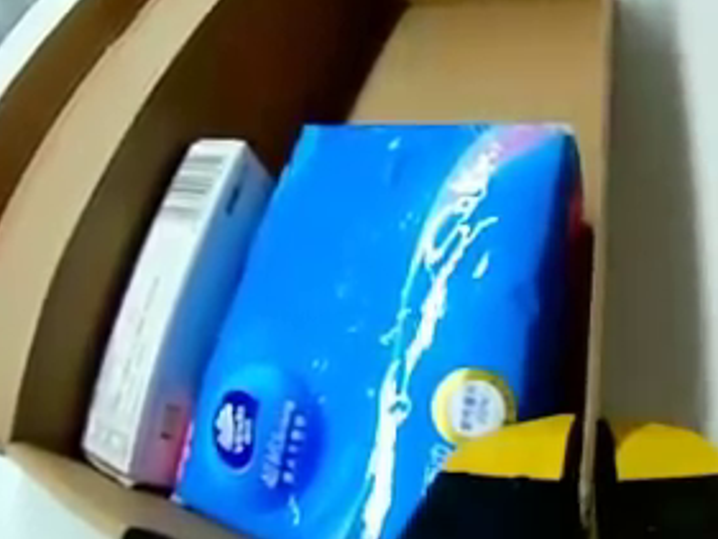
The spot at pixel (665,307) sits 166 mm from the camera.
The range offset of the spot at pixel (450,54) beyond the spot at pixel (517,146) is 111 mm.
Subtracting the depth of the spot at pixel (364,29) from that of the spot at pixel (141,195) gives -109 mm.
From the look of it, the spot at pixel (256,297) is 165 mm from the camera.
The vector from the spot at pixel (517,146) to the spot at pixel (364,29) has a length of 181 mm.
